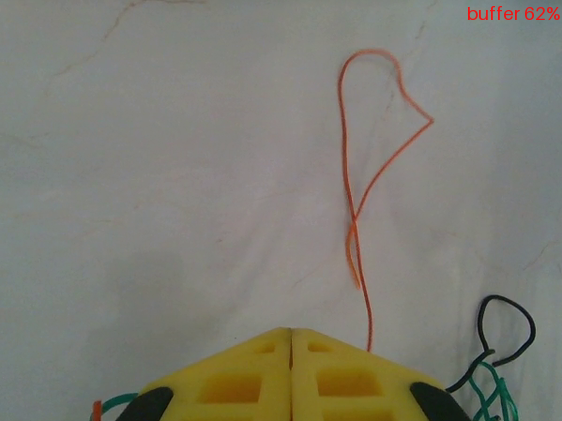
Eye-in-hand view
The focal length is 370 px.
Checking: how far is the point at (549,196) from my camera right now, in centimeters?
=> Measured from the camera, the point at (549,196) is 26.8 centimeters away.
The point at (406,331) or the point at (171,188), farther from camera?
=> Comparing how far the point at (406,331) and the point at (171,188) are from the camera, the farther is the point at (406,331).
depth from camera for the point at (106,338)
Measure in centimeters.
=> The camera sees the point at (106,338) at a depth of 16.1 centimeters.
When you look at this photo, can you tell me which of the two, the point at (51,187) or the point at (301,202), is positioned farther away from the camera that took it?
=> Comparing the point at (51,187) with the point at (301,202), the object at greater depth is the point at (301,202).
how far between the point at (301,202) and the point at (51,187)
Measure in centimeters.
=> Straight-line distance, the point at (301,202) to the point at (51,187): 11.9 centimeters.
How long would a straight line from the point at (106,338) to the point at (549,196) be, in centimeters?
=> The point at (106,338) and the point at (549,196) are 30.3 centimeters apart.
